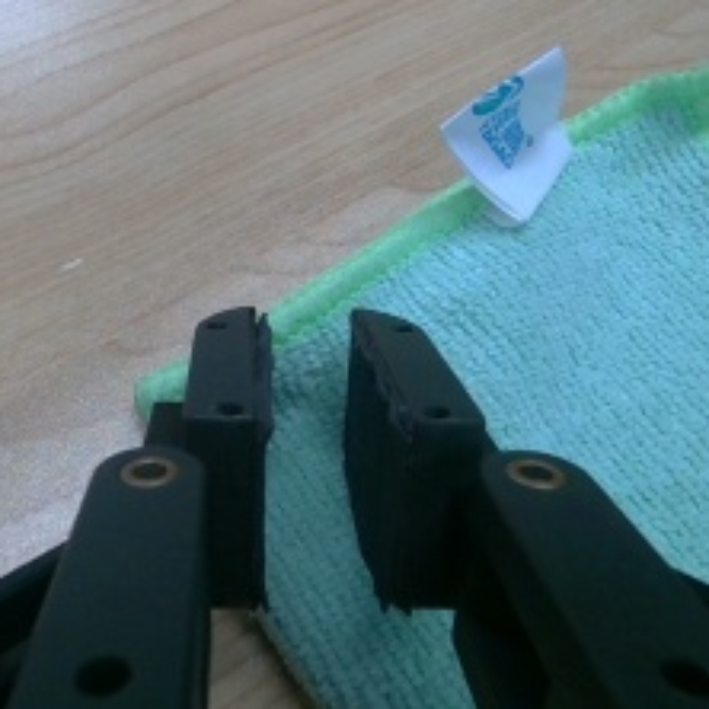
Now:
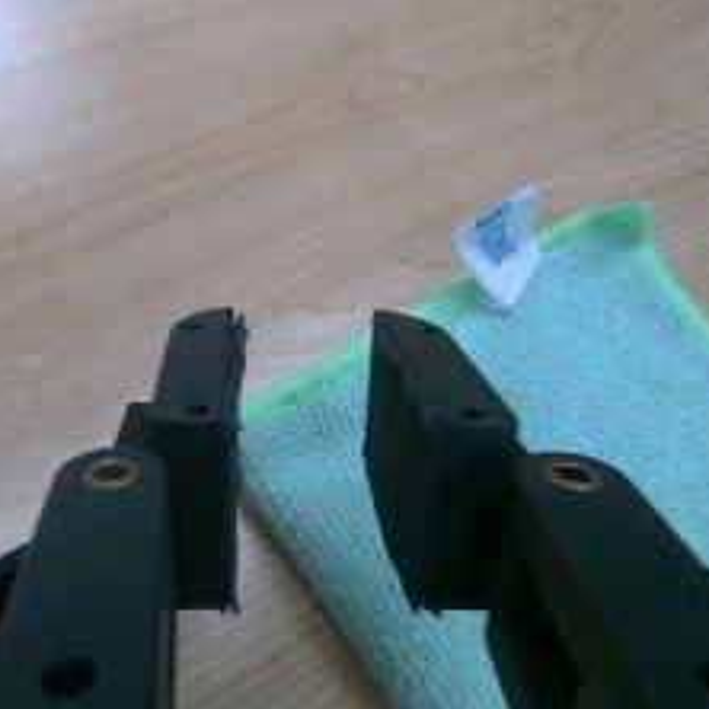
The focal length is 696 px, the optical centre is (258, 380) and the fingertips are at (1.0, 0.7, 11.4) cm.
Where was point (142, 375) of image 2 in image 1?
[202, 273]
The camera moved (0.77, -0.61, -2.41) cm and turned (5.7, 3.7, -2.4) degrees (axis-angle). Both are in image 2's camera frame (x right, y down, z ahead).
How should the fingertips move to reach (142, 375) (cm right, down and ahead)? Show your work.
Match in image 1: (202, 273)
Lens distortion: small
With the camera's turn undone = (202, 273) rotated by (-5.7, -3.7, 2.4) degrees = (160, 339)
Shift in y = 339 - 375 = -36 px
Pixels from centre = 339 - 380 = -41 px
Depth = (focal length * move down - pixels from centre * move ahead) / shift = (696 * (-0.61) - (-41) * (-2.41)) / (-36) = (-424.56 - 98.81) / (-36) = -523.37 / (-36) = 14.5 cm
Right of the camera = (x - centre x) * depth / focal length = (142 - 258) * 14.5 / 696 = -2.4 cm
Down from the camera = (y - centre y) * depth / focal length = (375 - 380) * 14.5 / 696 = -0.1 cm
From the fingertips = (right, down, depth) - fingertips = (-2.4, -0.1, 14.5) - (1.0, 0.7, 11.4) = (-3.4, -0.8, 3.1) cm
Between the fingers? no
